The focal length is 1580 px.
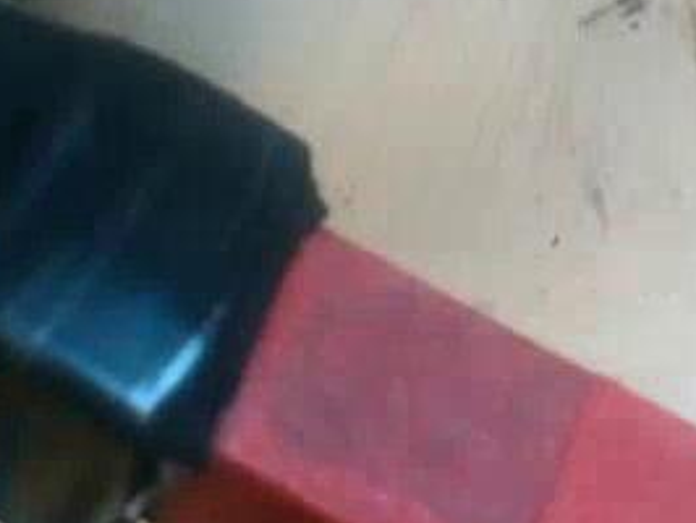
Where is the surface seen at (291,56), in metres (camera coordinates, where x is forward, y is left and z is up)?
(0.370, 0.013, 0.047)

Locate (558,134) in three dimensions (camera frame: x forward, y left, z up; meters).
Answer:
(0.381, -0.049, 0.030)

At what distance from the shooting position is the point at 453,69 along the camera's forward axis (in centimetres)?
38.2

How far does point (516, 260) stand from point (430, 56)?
5.7cm

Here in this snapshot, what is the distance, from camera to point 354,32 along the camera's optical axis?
1.242 ft

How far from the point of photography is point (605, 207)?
374mm

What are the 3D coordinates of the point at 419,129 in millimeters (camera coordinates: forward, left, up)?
(369, -16, 30)

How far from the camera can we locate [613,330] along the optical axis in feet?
1.168

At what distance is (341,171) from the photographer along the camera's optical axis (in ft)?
1.171

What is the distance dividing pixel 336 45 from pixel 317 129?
25 mm

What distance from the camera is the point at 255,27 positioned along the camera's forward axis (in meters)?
0.371

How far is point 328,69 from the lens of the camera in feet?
1.215

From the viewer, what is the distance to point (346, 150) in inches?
14.18

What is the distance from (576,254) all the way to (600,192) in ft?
0.065

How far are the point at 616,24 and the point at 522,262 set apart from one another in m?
0.079

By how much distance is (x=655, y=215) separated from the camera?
0.377 m
